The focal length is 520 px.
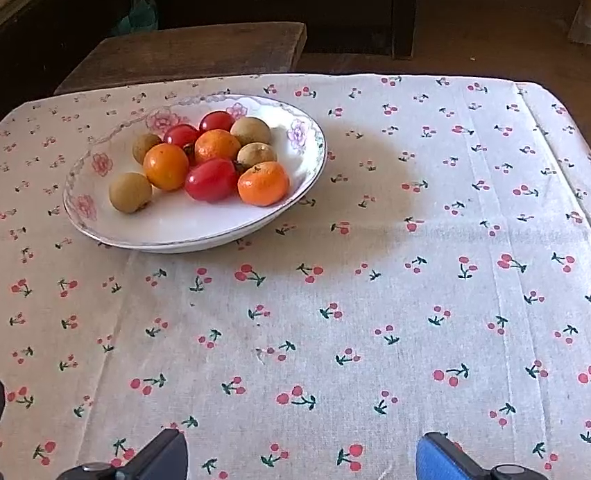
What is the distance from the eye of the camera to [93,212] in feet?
1.13

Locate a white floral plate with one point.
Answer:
(171, 231)

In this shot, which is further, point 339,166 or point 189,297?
point 339,166

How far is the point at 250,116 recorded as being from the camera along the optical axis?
396 mm

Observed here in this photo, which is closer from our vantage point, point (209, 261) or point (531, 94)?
point (209, 261)

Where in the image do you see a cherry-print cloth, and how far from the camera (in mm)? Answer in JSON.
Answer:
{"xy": [435, 290], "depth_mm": 296}

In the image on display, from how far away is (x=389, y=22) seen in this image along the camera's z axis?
1015mm

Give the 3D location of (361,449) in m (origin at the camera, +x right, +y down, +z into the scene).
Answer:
(0.031, 0.099, 0.230)

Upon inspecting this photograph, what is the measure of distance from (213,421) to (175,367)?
0.04m

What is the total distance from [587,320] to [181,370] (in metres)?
0.24

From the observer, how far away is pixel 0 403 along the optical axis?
15.7cm

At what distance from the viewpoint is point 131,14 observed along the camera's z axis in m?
0.94

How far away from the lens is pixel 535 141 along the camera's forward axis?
398mm

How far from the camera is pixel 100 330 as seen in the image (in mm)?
293

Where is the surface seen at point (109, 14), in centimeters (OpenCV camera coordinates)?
(-34.1, -43.1, 86.0)

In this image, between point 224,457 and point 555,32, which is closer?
point 224,457

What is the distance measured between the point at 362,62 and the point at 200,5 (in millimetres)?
363

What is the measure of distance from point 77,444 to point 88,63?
0.51 m

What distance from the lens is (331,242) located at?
0.33 meters
